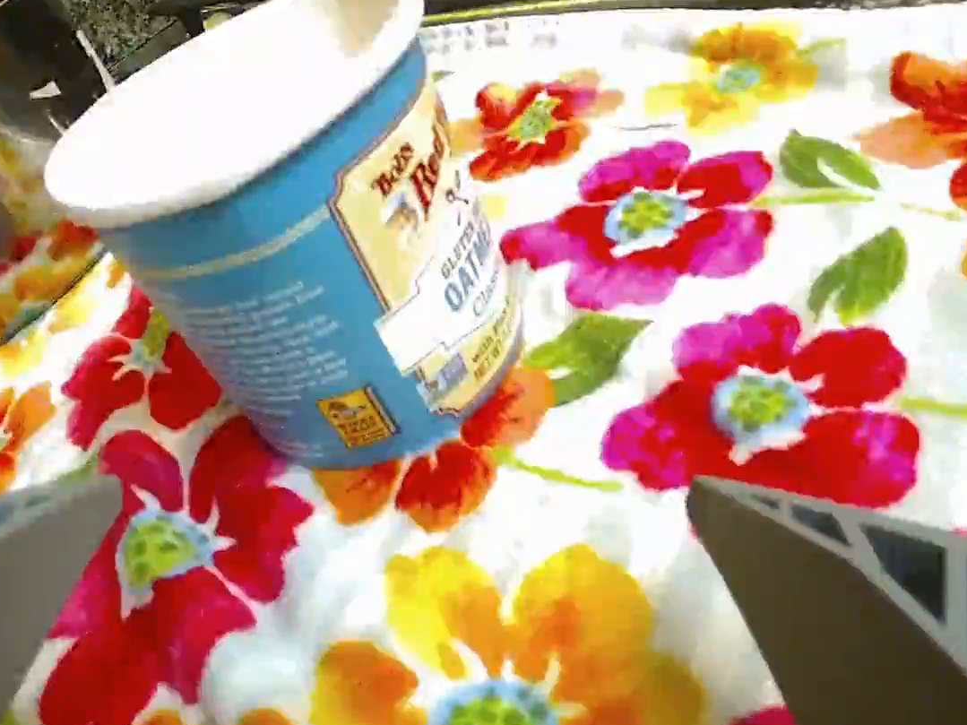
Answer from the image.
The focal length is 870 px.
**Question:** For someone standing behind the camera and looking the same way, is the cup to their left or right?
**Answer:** left

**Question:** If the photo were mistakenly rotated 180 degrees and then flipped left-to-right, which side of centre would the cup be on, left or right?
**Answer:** left

